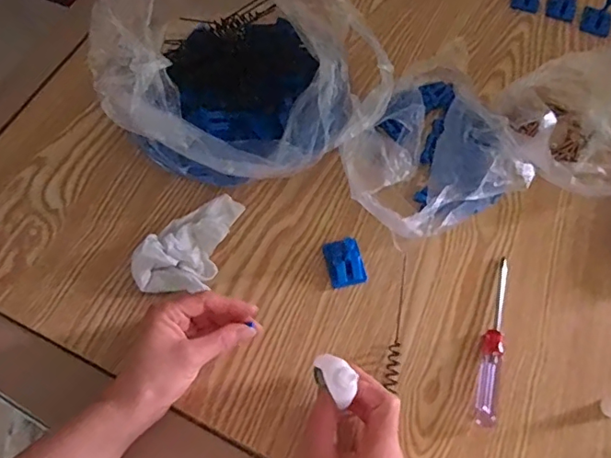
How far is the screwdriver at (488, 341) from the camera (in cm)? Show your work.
Edges: (504, 256), (482, 425)
Actual size parallel to the image plane ≈ 15.3 cm
Apparent size = sqrt((504 - 482)^2 + (425 - 256)^2) = 170 px
Focal length ≈ 520 px
Distance from the camera = focal length * actual size / apparent size = 520 * 15.3 / 170 = 46.8 cm
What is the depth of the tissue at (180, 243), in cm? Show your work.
Edges: (130, 271), (244, 210)
Actual size parallel to the image plane ≈ 12.4 cm
Apparent size = sqrt((244 - 130)^2 + (271 - 210)^2) = 129 px
Distance from the camera = focal length * actual size / apparent size = 520 * 12.4 / 129 = 50.0 cm
